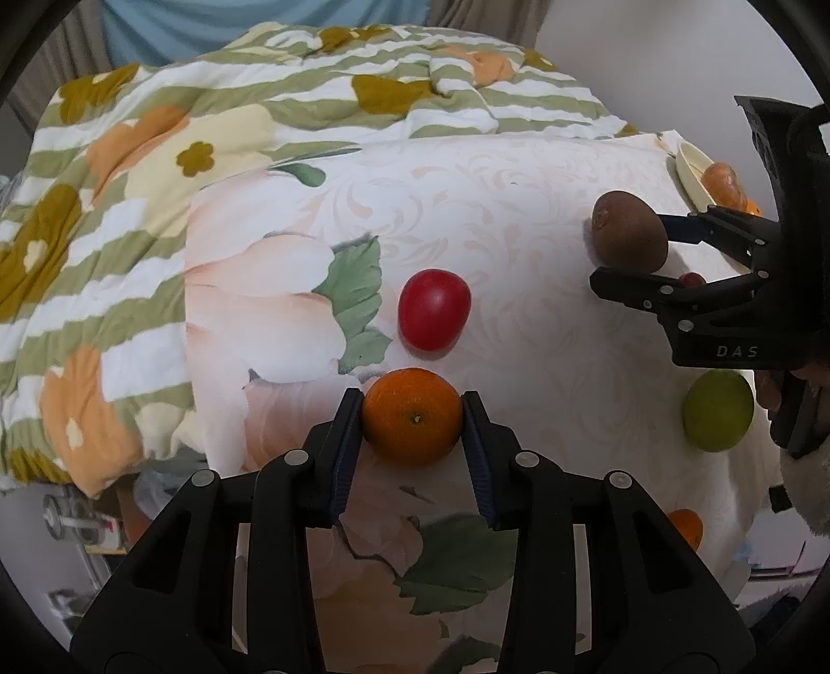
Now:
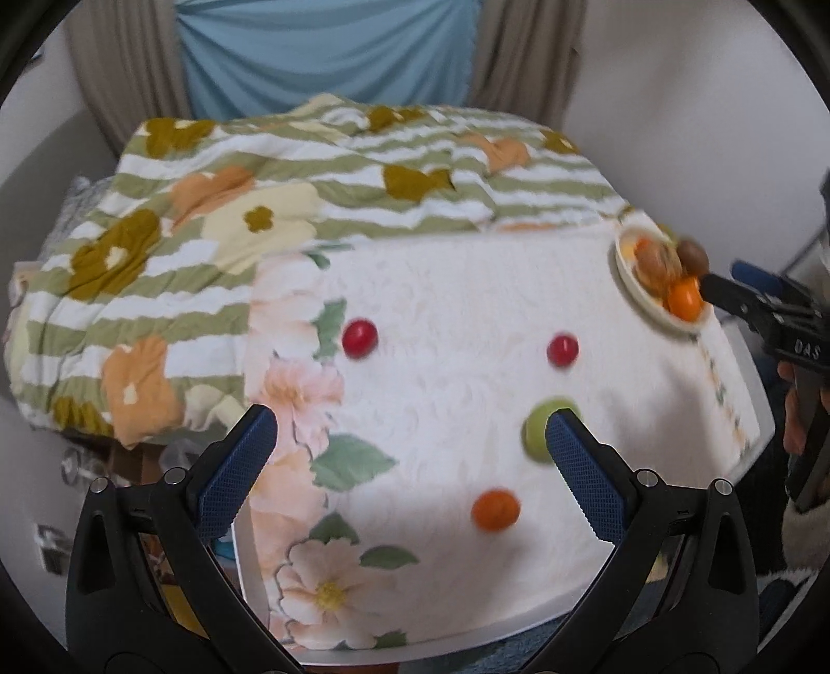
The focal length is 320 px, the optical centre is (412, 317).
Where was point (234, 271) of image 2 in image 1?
[170, 232]
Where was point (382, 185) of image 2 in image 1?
[353, 98]
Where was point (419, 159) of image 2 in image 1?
[390, 73]
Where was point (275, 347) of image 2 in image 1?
[249, 358]
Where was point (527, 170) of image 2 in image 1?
[514, 85]
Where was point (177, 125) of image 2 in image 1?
[94, 80]
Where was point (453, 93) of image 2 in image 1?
[409, 16]
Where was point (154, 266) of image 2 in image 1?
[76, 252]
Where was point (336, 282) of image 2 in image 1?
[348, 206]
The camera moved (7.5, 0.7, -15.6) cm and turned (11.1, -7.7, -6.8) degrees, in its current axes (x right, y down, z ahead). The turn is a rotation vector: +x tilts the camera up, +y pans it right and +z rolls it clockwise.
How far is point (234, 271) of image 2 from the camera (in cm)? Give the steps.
Same point in image 1: (170, 232)
Lens distortion: too large to triangulate
Depth ≈ 58.6 cm
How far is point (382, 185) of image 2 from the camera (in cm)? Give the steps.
Same point in image 1: (353, 98)
Lens distortion: too large to triangulate
Depth ≈ 70.0 cm
